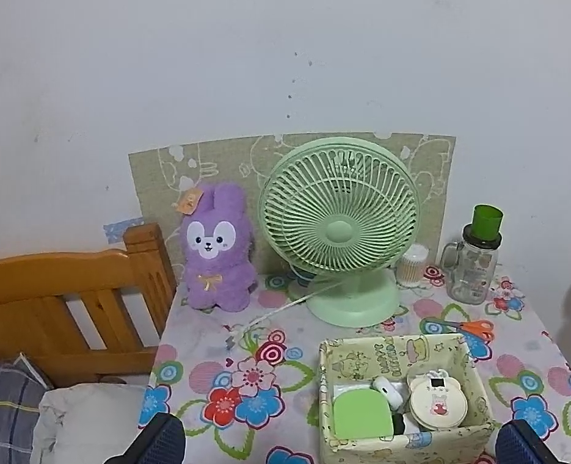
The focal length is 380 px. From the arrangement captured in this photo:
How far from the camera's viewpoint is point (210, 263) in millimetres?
646

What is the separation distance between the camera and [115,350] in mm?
846

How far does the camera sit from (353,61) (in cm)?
58.2

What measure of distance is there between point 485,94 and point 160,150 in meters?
0.596

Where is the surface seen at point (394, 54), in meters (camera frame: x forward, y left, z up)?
(0.572, -0.171, 0.312)

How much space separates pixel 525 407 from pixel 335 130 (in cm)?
55.4

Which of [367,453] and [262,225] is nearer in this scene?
[367,453]

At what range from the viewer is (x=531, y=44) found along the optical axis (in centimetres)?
53.4

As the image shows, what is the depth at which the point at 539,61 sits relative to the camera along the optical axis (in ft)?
1.798

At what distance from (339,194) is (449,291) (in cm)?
36.4

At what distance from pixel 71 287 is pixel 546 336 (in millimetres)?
986

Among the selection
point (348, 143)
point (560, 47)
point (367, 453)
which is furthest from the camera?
point (560, 47)

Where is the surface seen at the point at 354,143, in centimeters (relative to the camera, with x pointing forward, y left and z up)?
(44.5, -8.1, 11.0)

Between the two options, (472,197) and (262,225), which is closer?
(262,225)

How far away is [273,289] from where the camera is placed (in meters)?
0.733

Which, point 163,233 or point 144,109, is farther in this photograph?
point 163,233

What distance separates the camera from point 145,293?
0.749 metres

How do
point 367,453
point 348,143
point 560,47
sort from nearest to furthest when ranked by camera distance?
point 367,453 → point 348,143 → point 560,47

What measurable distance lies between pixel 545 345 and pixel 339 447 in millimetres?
459

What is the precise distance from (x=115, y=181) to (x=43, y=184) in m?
0.173

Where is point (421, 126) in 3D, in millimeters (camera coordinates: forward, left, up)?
(636, -238, 201)

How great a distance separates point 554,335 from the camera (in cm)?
90.3

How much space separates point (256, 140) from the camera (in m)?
0.651
